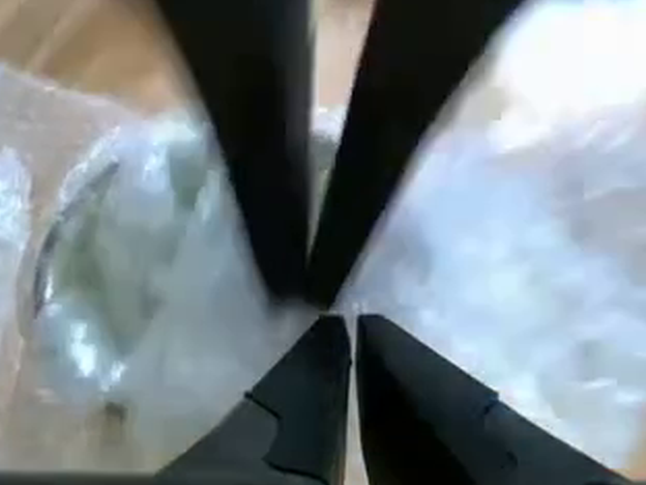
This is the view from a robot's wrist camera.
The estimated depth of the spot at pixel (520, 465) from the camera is 2.4 inches.
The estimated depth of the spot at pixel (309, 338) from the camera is 3.7 inches.
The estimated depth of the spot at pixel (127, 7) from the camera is 18.2 inches.
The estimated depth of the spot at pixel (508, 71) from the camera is 15.3 inches.
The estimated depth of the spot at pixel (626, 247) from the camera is 10.9 inches.
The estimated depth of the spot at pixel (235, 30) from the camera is 3.7 inches.
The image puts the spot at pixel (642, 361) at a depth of 9.6 inches.
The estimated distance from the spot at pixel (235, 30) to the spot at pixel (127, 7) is 16.2 inches.
